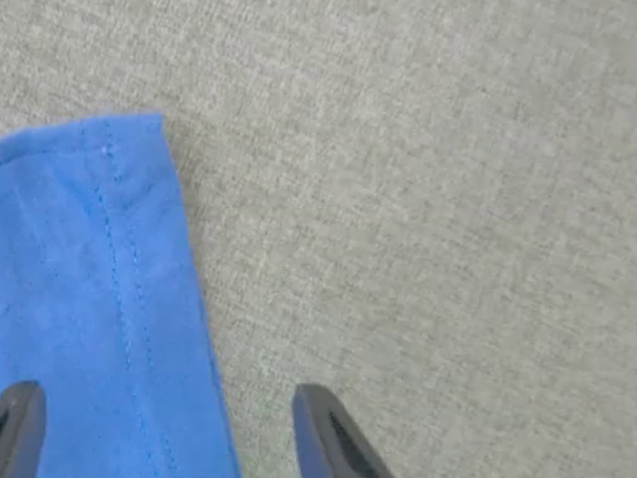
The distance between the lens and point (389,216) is 0.165m.
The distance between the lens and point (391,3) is 0.176m.
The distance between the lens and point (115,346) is 0.135m.
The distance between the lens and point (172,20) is 0.159m.
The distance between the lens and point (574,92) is 0.186m.
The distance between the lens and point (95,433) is 0.133m.
